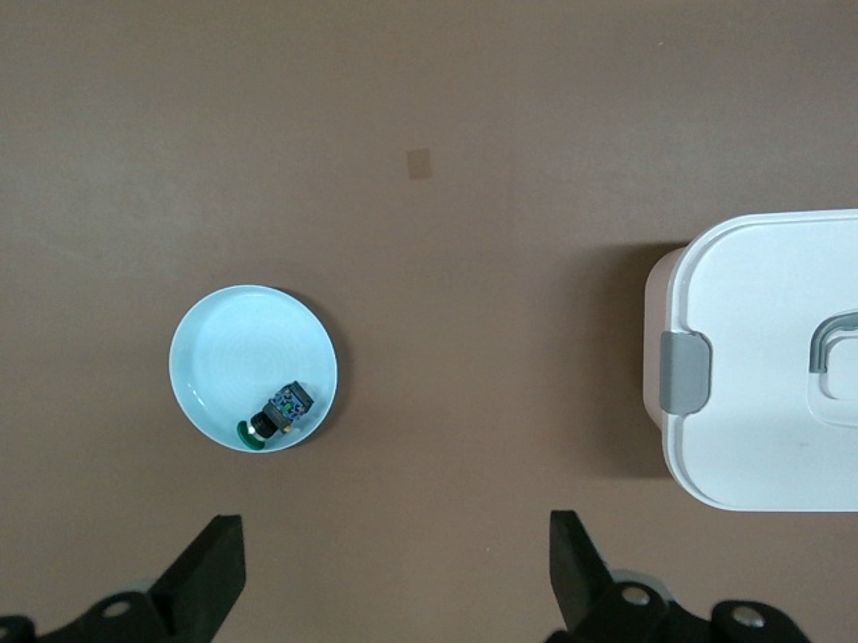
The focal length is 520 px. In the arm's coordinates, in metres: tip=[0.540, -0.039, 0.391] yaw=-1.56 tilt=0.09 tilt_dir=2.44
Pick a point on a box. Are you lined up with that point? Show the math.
Box: at (766, 361)
Where the gripper would land: (444, 328)
Gap right in the picture ≈ 0.251 m
Gap up in the picture ≈ -0.003 m
Picture right, in the arm's axes = (cos(yaw), sin(yaw)) = (cos(-1.56), sin(-1.56)) = (0.011, -1.000)
Picture up, in the arm's axes = (-sin(yaw), cos(yaw)) = (1.000, 0.011)
Move = gap right × picture right + gap up × picture up = 0.251 × (0.011, -1.000) + (-0.003) × (1.000, 0.011) = (0.000, -0.251) m
New position = tip + move = (0.540, -0.039) + (0.000, -0.251) = (0.540, -0.290) m
Distance to move = √(0.000² + (-0.251)²) = 0.251 m
Lined up (within 0.02 m)? 0.251 ≥ 0.02, so no
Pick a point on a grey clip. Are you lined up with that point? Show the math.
Grey clip: at (687, 378)
Where the gripper would land: (444, 328)
Gap right in the picture ≈ 0.192 m
Gap up in the picture ≈ -0.016 m
Picture right, in the arm's axes = (cos(yaw), sin(yaw)) = (cos(-1.56), sin(-1.56)) = (0.011, -1.000)
Picture up, in the arm's axes = (-sin(yaw), cos(yaw)) = (1.000, 0.011)
Move = gap right × picture right + gap up × picture up = 0.192 × (0.011, -1.000) + (-0.016) × (1.000, 0.011) = (-0.014, -0.192) m
New position = tip + move = (0.540, -0.039) + (-0.014, -0.192) = (0.526, -0.231) m
Distance to move = √((-0.014)² + (-0.192)²) = 0.193 m
Lined up (within 0.02 m)? 0.193 ≥ 0.02, so no
